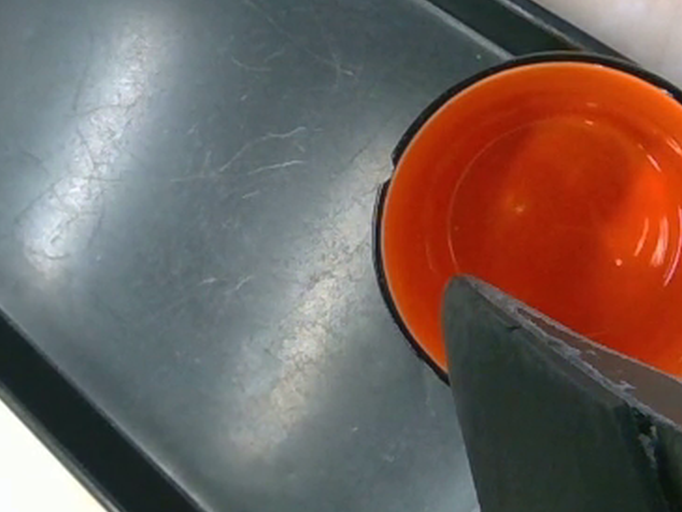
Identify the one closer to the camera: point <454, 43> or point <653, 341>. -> point <653, 341>
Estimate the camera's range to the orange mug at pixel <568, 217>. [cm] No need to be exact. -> approximately 28 cm
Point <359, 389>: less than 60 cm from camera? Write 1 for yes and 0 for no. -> 1
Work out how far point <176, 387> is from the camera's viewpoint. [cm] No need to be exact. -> approximately 33 cm
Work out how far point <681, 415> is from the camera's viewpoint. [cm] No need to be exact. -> approximately 9 cm
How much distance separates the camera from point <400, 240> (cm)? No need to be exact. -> approximately 22 cm
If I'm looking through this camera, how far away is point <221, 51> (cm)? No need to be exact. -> approximately 31 cm
